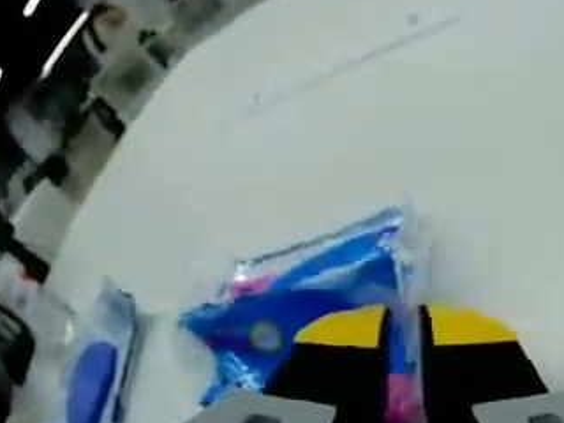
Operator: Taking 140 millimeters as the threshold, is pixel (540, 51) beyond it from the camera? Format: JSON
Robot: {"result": true}
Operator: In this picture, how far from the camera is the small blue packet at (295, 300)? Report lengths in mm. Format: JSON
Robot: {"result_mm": 162}
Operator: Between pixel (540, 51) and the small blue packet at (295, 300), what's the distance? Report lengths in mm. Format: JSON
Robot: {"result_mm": 221}
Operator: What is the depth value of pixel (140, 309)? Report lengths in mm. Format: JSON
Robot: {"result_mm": 316}
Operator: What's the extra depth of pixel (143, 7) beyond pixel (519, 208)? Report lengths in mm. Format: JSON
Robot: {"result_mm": 3399}
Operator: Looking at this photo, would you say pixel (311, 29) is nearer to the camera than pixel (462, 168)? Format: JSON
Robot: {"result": false}
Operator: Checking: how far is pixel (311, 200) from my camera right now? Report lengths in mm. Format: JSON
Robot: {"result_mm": 254}
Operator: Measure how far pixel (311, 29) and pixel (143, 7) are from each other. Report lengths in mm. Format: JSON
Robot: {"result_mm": 3959}
